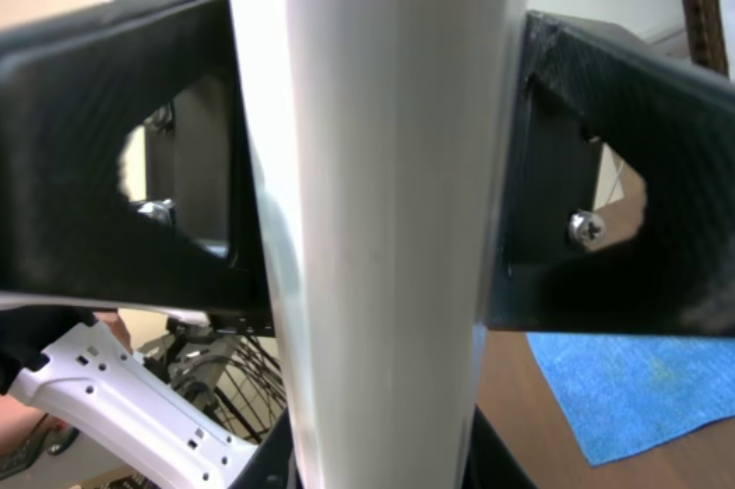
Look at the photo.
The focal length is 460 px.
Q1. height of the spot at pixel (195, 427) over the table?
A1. 23.3 cm

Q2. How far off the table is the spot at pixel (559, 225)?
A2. 37.1 cm

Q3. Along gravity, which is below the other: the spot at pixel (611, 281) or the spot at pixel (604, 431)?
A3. the spot at pixel (604, 431)

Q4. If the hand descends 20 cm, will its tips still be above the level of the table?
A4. yes

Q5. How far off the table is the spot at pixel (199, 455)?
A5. 21.8 cm

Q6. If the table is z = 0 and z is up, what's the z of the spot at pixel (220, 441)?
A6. 21.1 cm

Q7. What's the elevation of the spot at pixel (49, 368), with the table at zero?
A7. 33.8 cm

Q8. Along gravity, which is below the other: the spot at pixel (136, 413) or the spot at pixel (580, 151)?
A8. the spot at pixel (136, 413)

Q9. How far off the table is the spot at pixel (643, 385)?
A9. 0.0 cm

